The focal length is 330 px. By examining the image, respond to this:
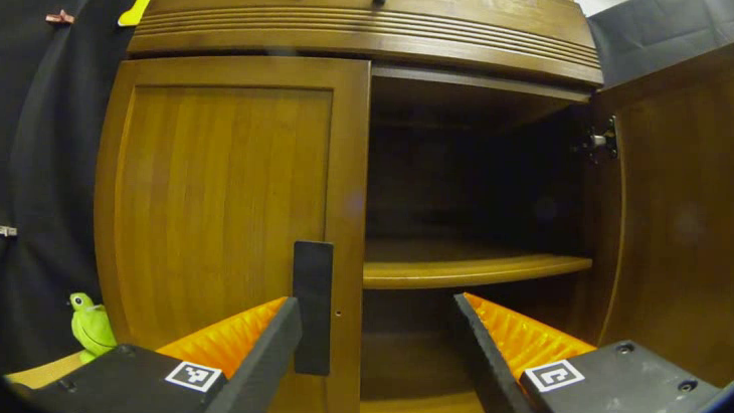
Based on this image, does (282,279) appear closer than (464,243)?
Yes

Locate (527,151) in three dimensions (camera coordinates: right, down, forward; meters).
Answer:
(0.269, -0.096, 0.484)

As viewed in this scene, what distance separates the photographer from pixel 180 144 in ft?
0.87

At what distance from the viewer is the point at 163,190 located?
0.873 ft

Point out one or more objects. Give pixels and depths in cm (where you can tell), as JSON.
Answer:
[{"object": "green toy frog", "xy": [89, 327]}, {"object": "wooden shoe cabinet", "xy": [356, 18], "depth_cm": 27.1}, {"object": "bare shelf", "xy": [472, 270], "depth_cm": 31.3}]

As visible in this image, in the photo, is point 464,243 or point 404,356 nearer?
point 464,243

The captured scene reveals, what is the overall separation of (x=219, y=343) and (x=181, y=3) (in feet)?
1.26

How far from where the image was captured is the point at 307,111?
0.28m

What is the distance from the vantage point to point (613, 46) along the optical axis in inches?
33.12

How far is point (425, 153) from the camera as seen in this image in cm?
62.6

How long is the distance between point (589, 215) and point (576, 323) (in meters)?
0.15

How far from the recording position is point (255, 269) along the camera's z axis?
0.28m

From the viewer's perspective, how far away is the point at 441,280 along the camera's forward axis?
0.29m

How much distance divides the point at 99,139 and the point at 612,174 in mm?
1030

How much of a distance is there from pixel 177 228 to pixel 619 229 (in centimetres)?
44.7

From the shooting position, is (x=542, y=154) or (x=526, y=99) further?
(x=542, y=154)

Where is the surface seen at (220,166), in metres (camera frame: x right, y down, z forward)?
(-0.135, -0.037, 0.272)

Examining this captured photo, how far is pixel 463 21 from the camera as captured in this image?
0.28 meters
